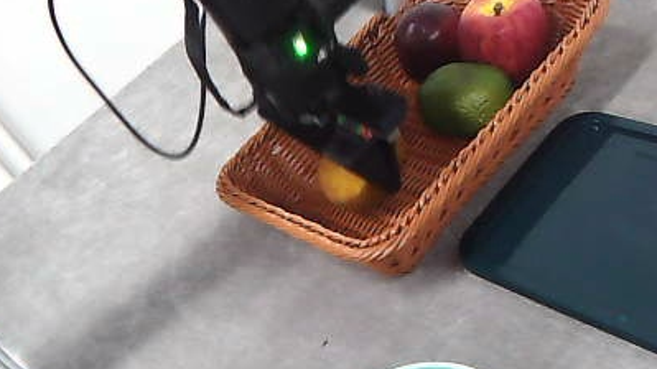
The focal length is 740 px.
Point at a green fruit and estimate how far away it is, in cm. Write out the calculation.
Location: (463, 94)
Opposite edges: (433, 128), (487, 66)
Apparent size = sqrt((487 - 433)^2 + (128 - 66)^2) = 82 px
True size: about 5.9 cm
Depth = focal length * true size / apparent size = 740 * 5.9 / 82 = 53.2 cm
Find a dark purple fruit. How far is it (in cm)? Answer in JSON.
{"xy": [427, 32], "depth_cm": 59.8}
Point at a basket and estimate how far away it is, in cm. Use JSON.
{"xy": [265, 182], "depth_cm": 60.7}
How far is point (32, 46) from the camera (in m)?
1.428
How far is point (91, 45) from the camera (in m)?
1.494
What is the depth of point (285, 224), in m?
0.525
